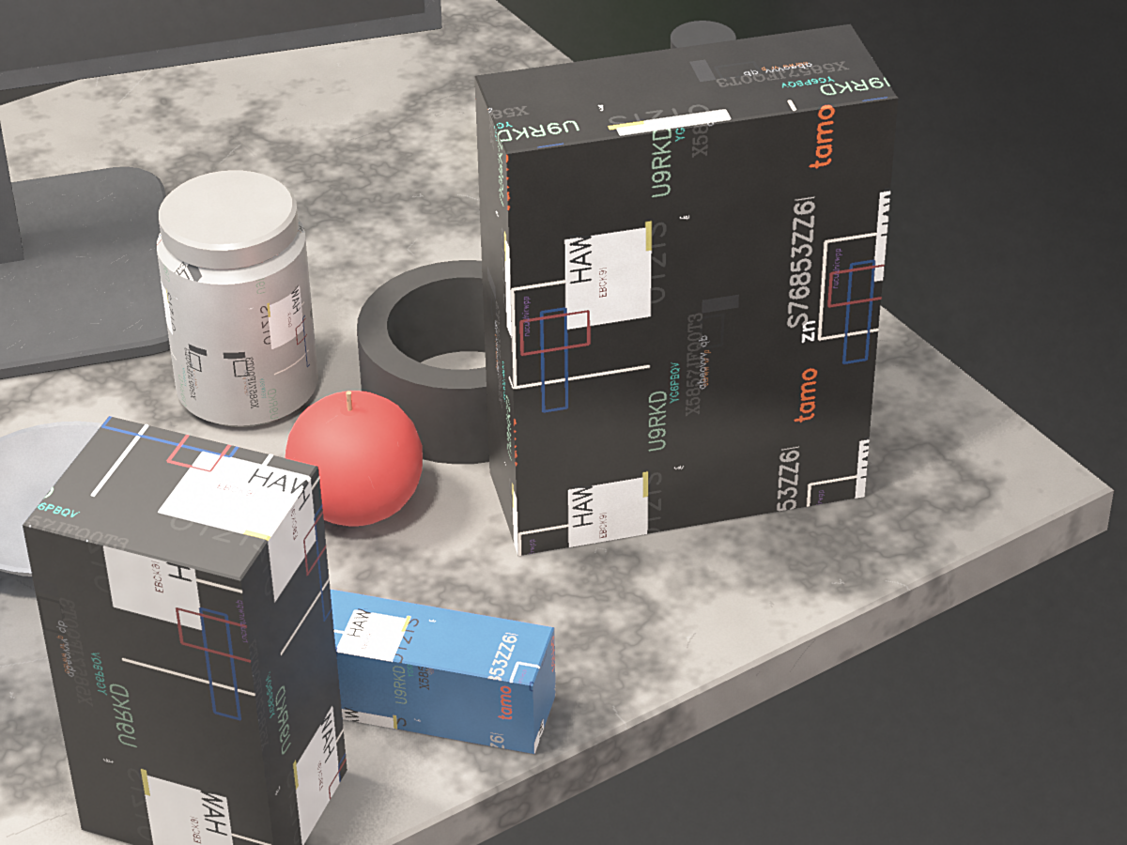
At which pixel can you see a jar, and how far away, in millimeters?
[237,298], 1237 millimeters

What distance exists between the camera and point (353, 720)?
44.73 inches

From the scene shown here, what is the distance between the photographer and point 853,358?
119.1 centimetres

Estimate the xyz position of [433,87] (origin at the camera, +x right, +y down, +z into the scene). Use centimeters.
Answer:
(-7.8, -20.1, 154.1)

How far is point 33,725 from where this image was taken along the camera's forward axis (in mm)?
1138

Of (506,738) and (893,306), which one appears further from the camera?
(893,306)

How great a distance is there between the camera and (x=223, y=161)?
148.1 centimetres

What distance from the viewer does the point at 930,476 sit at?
1261 mm

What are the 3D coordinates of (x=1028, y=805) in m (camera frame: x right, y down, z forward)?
(0.404, 0.332, 2.232)

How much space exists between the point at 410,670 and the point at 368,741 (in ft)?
0.145

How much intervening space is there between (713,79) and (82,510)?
0.336 metres

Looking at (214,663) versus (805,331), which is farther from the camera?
(805,331)

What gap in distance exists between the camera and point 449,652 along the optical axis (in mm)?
1109

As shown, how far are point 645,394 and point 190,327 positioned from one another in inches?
9.32

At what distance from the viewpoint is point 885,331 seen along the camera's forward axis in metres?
1.351

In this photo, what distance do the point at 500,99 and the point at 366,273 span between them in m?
0.307

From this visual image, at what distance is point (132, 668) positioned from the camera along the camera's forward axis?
1.009 meters

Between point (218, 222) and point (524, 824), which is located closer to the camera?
point (218, 222)
